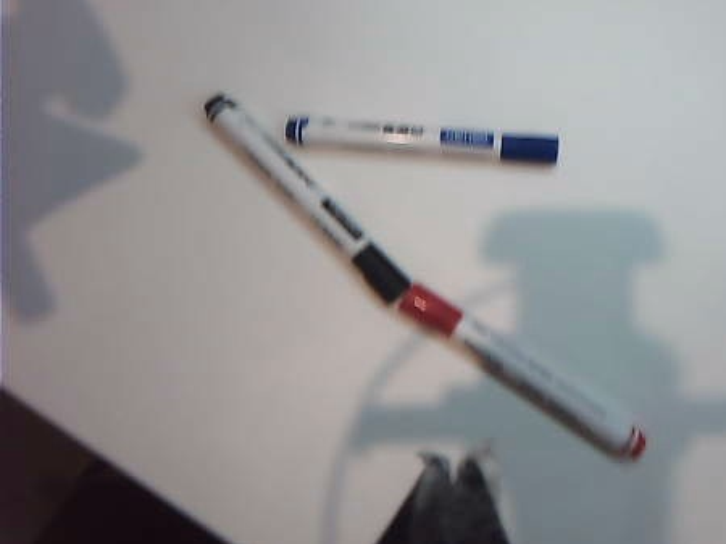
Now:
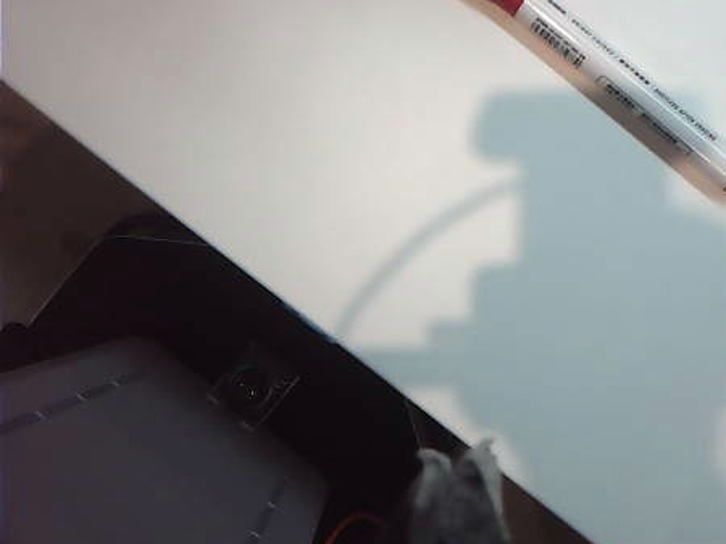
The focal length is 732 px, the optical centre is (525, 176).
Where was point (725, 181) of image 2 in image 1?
[618, 446]
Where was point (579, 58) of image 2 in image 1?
[499, 365]
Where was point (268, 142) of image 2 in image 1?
[266, 456]
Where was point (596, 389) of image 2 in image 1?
out of view
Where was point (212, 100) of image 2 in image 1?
[222, 427]
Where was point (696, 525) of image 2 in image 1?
out of view
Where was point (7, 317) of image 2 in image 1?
out of view
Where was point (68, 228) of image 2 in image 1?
[45, 471]
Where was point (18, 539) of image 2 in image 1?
out of view
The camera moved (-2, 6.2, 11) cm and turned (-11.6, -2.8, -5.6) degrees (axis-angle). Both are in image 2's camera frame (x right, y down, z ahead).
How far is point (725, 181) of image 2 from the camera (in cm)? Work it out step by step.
Match in image 1: (618, 446)
Lens distortion: small
Without the rotation = (618, 446) rotated by (11.6, 2.8, 5.6) degrees = (630, 298)
Disparity in y = 298 − 181 = 117 px
Pixels from centre = 298 − 176 = 122 px
Depth = (focal length × move down − pixels from centre × move ahead) ÷ disparity = (732 × 6.2 − 122 × 11) ÷ 117 = (4538.4 − 1342) ÷ 117 = 3196.4 ÷ 117 = 27.3 cm
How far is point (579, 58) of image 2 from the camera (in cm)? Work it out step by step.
Match in image 1: (499, 365)
Lens distortion: small
Without the rotation = (499, 365) rotated by (11.6, 2.8, 5.6) degrees = (524, 211)
Disparity in y = 211 − 58 = 153 px
Pixels from centre = 211 − 176 = 35 px
Depth = (focal length × move down − pixels from centre × move ahead) ÷ disparity = (732 × 6.2 − 35 × 11) ÷ 153 = (4538.4 − 385) ÷ 153 = 4153.4 ÷ 153 = 27.1 cm
